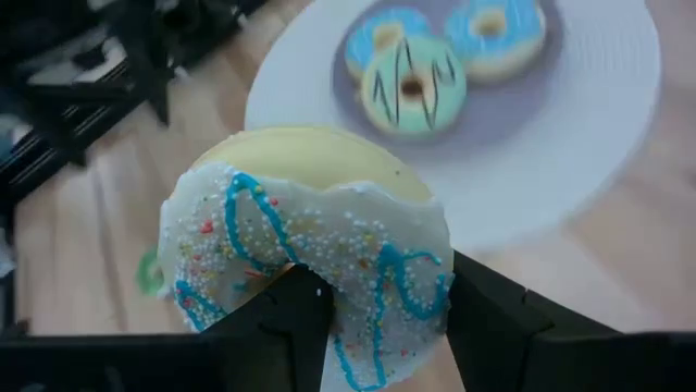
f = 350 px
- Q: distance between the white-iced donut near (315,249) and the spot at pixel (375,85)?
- Close to 233 millimetres.
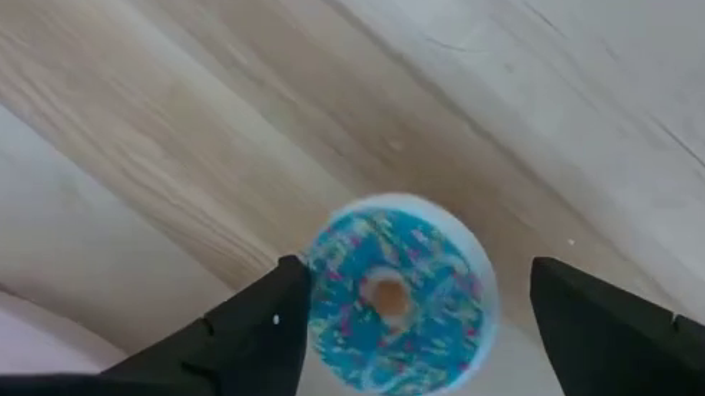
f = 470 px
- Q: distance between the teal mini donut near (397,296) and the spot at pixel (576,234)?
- Close to 54 millimetres.
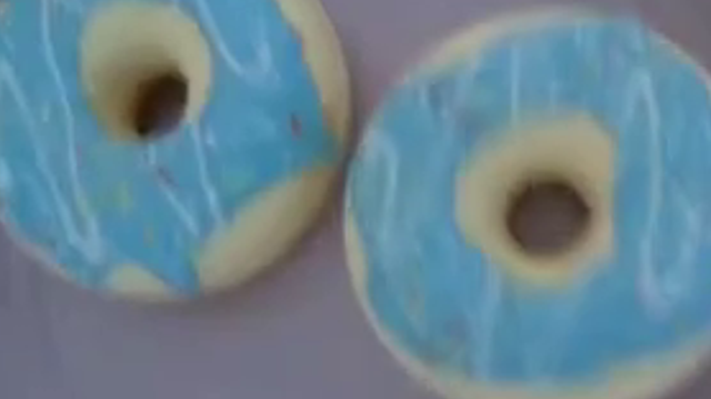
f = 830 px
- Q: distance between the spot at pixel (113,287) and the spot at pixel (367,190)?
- Close to 55 millimetres.
